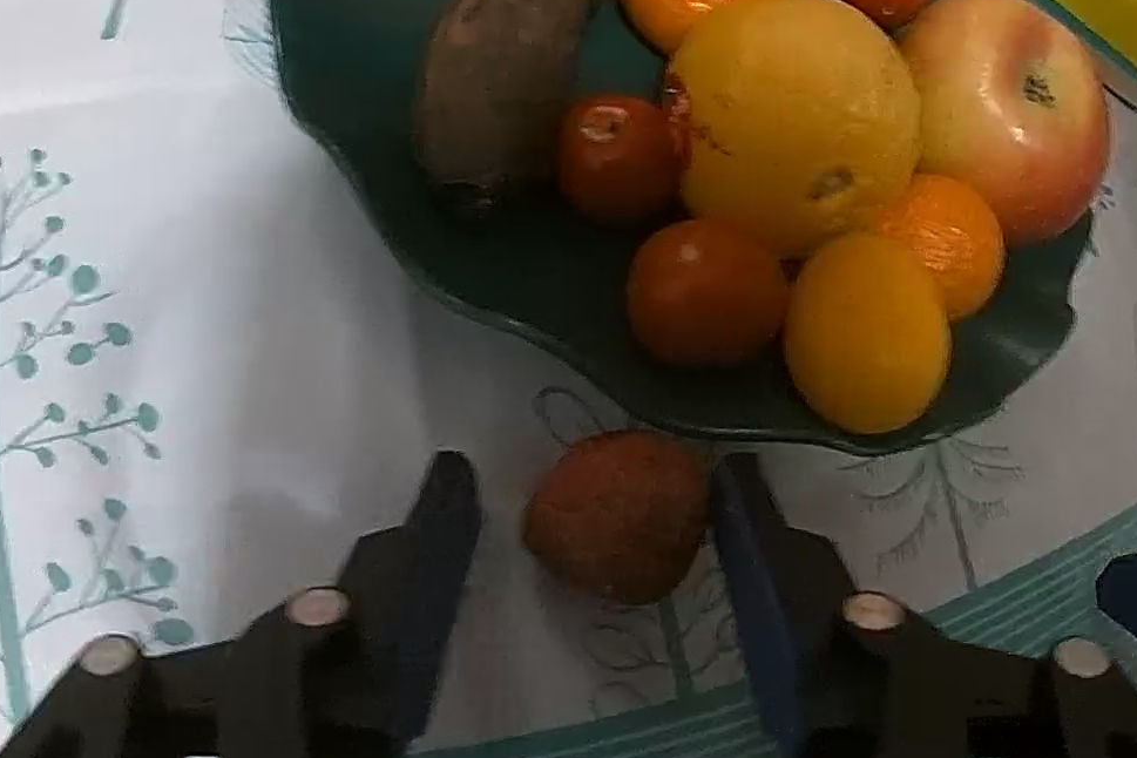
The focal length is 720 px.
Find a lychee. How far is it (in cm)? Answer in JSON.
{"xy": [618, 515], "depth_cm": 10.9}
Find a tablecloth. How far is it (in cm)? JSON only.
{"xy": [2, 26], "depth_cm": 13.7}
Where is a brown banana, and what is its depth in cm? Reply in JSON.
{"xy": [519, 14], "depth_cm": 13.4}
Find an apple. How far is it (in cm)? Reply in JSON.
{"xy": [1012, 108], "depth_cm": 14.4}
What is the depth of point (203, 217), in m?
0.136
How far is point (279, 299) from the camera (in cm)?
13.4
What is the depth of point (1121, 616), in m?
0.142
